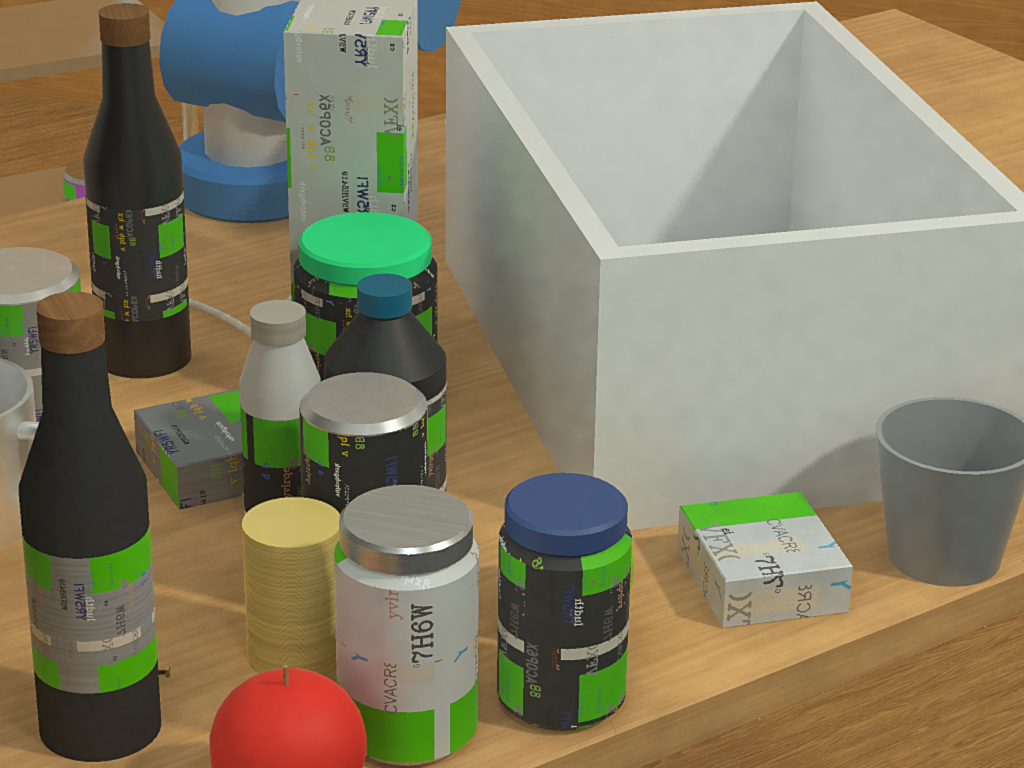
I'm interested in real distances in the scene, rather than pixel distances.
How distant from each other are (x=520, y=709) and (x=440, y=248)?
58.3cm

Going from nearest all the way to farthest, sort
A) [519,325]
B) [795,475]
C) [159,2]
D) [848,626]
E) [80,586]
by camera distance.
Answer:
[80,586], [848,626], [795,475], [519,325], [159,2]

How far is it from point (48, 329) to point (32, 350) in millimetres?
322

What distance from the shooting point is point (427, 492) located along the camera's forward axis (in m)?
1.220

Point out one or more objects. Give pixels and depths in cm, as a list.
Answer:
- box [764,559]: 135.0 cm
- jar [408,621]: 118.7 cm

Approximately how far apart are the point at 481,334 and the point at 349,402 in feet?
1.174

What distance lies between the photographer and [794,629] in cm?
134.4

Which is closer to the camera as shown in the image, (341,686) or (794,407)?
(341,686)

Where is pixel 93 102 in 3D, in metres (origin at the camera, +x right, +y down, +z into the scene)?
(-0.761, -0.512, 4.610)

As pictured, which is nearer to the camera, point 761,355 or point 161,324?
point 761,355

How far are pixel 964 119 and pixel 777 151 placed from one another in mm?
305

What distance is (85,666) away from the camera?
3.954 ft

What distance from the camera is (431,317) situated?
1.538 metres

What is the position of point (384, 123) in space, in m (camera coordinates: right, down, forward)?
(-0.078, -0.160, 1.557)

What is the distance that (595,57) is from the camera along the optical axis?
66.92 inches

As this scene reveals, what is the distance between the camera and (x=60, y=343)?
1144 millimetres

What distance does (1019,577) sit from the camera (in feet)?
4.599

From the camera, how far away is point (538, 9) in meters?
4.264
